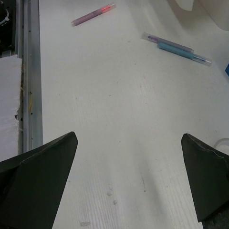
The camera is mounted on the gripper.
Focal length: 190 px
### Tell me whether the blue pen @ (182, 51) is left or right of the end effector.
right

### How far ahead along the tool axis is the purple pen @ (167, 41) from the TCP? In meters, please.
0.298 meters

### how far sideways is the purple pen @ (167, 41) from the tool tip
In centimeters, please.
right: 7.1 centimeters

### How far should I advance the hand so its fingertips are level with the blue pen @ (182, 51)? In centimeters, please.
27.1 centimeters

